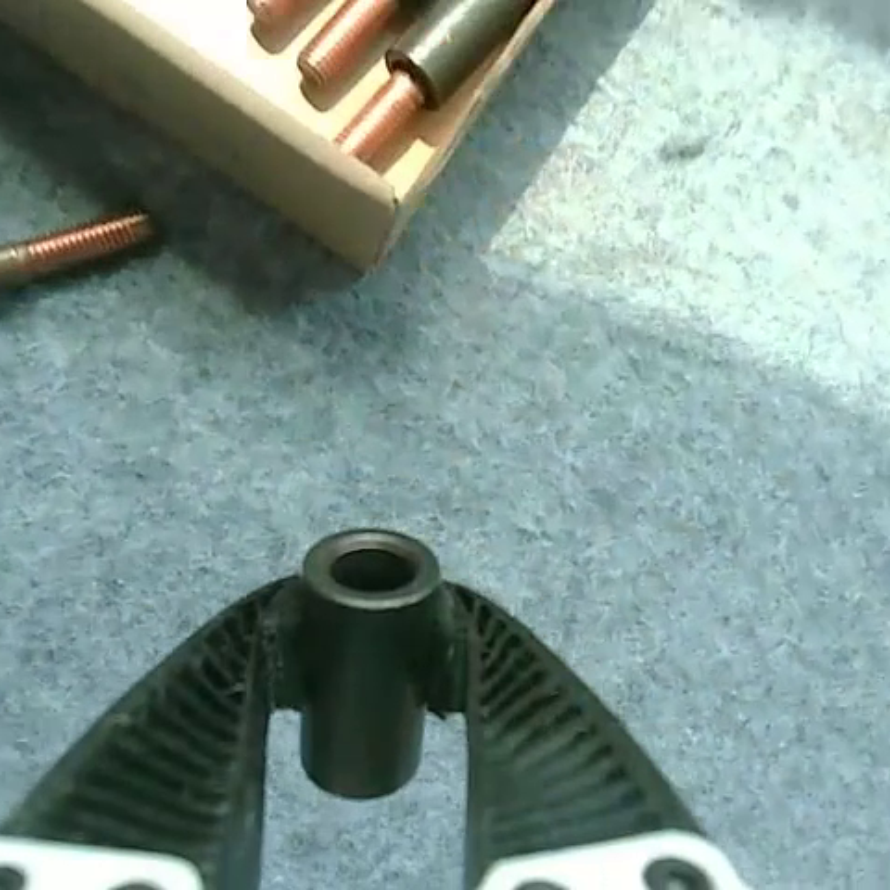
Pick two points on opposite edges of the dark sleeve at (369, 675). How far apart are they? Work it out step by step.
Physical span: about 3.7 cm
Opposite edges: (365, 530), (374, 795)
Apparent span = sqrt((374 - 365)^2 + (795 - 530)^2) = 265 px
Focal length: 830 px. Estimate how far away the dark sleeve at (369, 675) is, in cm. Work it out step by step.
Depth = focal length * physical span / apparent span = 830 * 3.7 / 265 = 11.6 cm
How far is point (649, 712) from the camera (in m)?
0.21
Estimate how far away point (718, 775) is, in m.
0.22
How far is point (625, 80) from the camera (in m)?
0.22
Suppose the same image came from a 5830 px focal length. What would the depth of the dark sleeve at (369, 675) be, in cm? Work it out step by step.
Depth = focal length * physical span / apparent span = 5830 * 3.7 / 265 = 81.4 cm
